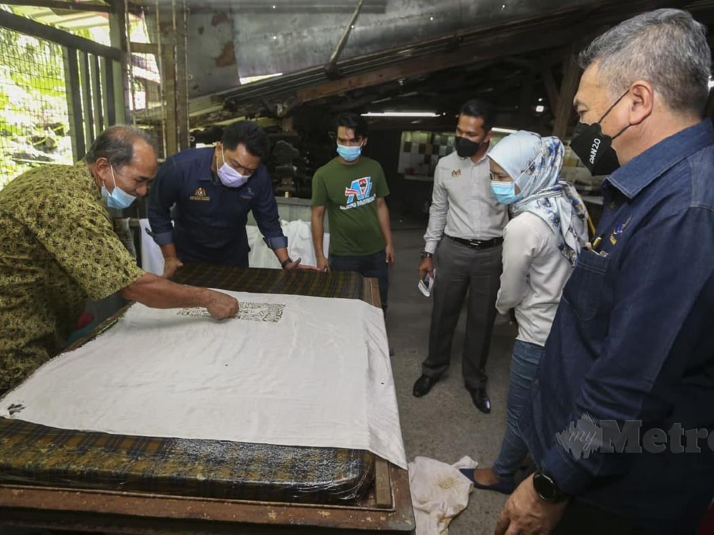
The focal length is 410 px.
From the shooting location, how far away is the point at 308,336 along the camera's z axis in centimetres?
167

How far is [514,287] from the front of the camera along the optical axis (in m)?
1.73

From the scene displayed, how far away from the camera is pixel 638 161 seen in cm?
85

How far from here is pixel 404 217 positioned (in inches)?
380

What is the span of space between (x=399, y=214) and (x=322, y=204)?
705 centimetres

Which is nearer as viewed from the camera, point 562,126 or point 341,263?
point 341,263

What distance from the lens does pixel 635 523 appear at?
964 mm

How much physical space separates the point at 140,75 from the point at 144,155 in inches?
97.3

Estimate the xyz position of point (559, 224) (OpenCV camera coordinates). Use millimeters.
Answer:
(772, -165, 1568)

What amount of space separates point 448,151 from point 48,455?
938 centimetres

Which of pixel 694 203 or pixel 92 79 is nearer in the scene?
pixel 694 203

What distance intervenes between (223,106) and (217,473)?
14.6 ft

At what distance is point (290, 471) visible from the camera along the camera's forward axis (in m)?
1.02

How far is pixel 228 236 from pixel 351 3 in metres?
3.82

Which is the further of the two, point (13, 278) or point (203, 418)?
point (13, 278)

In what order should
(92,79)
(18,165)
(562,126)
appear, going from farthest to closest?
(562,126) > (92,79) > (18,165)

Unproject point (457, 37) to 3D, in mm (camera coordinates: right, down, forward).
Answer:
(1113, -2542, 4560)

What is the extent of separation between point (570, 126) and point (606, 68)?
15.4 feet

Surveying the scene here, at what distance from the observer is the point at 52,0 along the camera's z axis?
2.74 metres

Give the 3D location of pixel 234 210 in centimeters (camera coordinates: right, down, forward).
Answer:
(-72, -34, 247)

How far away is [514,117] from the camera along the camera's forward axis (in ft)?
23.2

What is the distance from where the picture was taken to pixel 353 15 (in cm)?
493

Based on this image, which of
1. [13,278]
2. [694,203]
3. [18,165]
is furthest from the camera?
[18,165]
